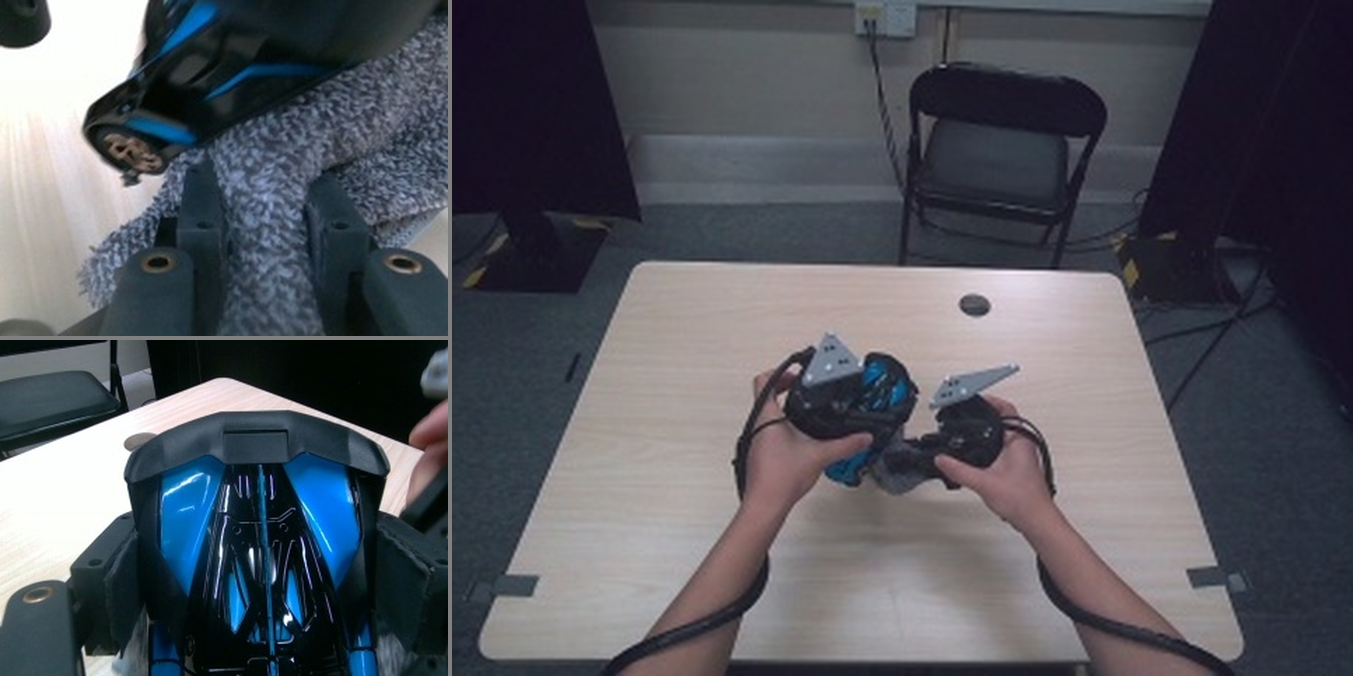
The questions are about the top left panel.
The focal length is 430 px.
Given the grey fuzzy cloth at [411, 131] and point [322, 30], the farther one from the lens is the grey fuzzy cloth at [411, 131].
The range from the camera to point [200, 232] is 3.0 inches.
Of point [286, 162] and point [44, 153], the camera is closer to point [286, 162].
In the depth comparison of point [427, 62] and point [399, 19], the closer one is point [399, 19].
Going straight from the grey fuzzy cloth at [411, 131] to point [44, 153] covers 8.5 inches.
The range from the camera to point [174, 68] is 3.5 inches.
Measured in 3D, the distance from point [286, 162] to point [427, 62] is 1.9 inches.
